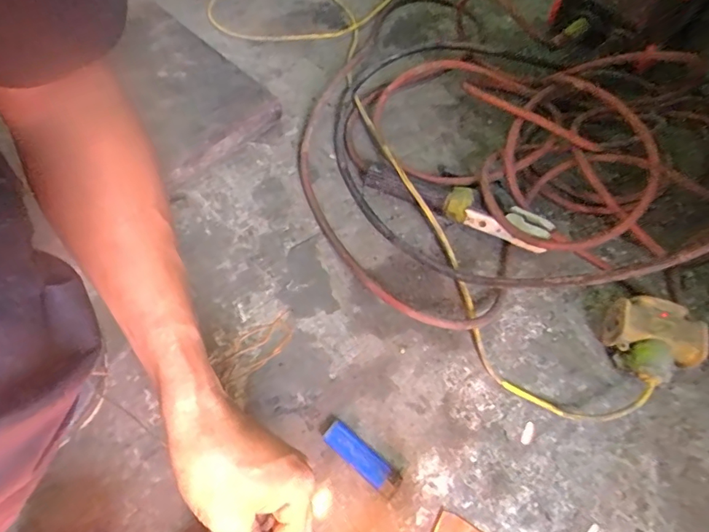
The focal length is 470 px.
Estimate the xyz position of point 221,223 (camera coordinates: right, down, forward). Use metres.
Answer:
(-0.159, -0.050, 0.564)

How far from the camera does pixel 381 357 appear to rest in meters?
0.491

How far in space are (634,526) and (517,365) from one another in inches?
6.69

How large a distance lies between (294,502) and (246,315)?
0.763 ft

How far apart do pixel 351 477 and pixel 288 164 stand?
380 millimetres

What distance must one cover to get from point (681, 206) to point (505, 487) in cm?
44.4

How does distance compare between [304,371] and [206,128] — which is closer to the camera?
[304,371]

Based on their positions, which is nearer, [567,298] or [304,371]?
[304,371]

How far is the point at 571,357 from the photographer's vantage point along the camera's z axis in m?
0.506

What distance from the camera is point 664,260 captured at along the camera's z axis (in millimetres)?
380

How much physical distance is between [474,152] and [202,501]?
0.529 m

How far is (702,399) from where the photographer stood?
496mm

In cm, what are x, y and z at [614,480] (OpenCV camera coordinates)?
(24.6, 20.4, 44.8)

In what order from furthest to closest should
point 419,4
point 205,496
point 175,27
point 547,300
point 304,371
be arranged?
point 419,4
point 175,27
point 547,300
point 304,371
point 205,496

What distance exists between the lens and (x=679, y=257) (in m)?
0.366

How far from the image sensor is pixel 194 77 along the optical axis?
0.634m

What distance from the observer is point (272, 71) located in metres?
0.701

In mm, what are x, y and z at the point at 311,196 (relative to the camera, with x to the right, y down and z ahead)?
(-53, -87, 590)

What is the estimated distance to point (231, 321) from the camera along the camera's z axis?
1.645 feet

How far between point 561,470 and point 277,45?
67.5 cm

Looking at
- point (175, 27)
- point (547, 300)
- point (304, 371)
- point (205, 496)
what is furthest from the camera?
point (175, 27)

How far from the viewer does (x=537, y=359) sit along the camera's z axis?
0.501 m

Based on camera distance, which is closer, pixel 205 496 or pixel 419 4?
pixel 205 496
